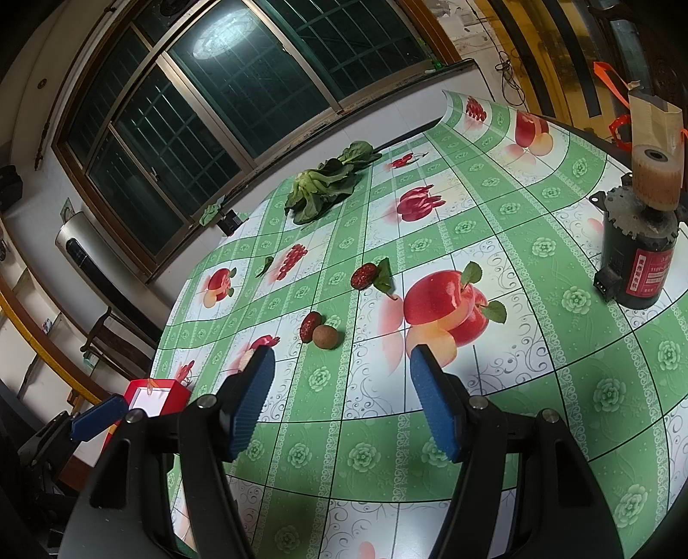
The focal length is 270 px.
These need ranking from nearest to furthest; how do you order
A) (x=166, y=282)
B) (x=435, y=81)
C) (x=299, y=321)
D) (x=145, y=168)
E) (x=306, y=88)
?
1. (x=299, y=321)
2. (x=435, y=81)
3. (x=306, y=88)
4. (x=145, y=168)
5. (x=166, y=282)

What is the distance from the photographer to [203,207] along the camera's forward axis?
1568mm

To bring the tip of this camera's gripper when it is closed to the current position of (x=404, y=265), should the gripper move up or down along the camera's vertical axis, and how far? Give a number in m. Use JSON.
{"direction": "up", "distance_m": 0.054}

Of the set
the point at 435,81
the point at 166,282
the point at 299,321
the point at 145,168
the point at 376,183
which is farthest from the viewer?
the point at 166,282

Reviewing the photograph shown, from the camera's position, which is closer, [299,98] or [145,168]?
[299,98]

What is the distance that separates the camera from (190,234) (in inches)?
62.13

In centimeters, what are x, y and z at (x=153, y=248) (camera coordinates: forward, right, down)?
(179.7, -157.0, -29.2)

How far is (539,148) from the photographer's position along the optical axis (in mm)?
218

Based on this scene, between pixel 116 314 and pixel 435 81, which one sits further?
pixel 116 314

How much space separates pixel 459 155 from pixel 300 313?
33.6cm

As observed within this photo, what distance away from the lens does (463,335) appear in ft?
0.531

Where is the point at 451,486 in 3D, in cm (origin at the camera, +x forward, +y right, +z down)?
(9.8, 5.7, 10.5)

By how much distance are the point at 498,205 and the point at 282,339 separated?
0.268 m

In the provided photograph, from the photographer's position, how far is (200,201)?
1669 mm

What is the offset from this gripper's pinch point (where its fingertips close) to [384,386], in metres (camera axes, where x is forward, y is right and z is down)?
(0.042, 0.029, 0.034)

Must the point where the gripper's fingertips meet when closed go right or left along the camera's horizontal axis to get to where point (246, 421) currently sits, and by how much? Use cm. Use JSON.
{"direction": "left", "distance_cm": 3.3}

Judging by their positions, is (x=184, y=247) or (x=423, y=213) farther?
(x=184, y=247)

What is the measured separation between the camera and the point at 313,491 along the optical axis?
0.442 feet

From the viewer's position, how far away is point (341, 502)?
0.395 ft

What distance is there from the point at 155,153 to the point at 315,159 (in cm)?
125.3

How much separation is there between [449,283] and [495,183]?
0.155m

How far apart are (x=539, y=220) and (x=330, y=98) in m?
1.314

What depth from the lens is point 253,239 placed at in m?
0.534

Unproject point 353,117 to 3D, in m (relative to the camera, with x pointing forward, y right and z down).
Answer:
(1.119, 0.059, -0.817)

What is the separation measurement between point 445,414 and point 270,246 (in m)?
0.489

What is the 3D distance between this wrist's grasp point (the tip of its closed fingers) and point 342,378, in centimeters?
7.6

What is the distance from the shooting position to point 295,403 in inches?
7.99
